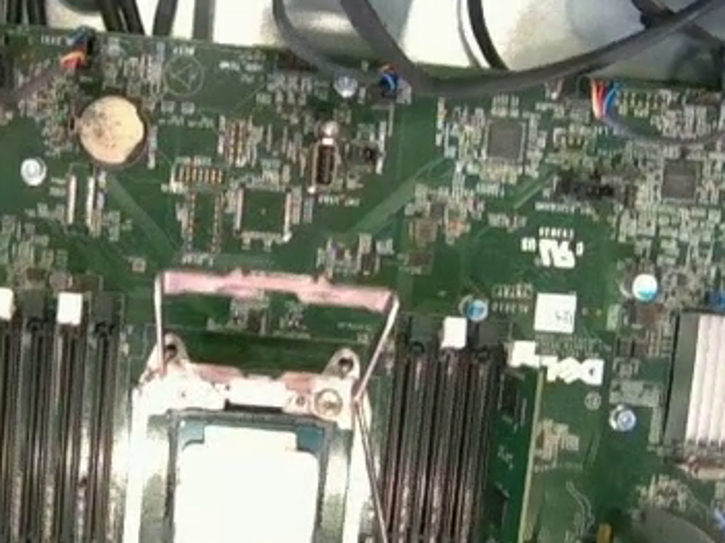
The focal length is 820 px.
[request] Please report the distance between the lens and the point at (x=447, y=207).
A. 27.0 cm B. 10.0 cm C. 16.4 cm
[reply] A
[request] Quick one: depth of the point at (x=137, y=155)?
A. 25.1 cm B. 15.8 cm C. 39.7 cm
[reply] A
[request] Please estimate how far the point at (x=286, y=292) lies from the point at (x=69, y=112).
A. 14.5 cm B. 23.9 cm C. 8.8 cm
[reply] C
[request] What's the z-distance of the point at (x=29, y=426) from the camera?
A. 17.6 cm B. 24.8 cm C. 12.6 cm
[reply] B
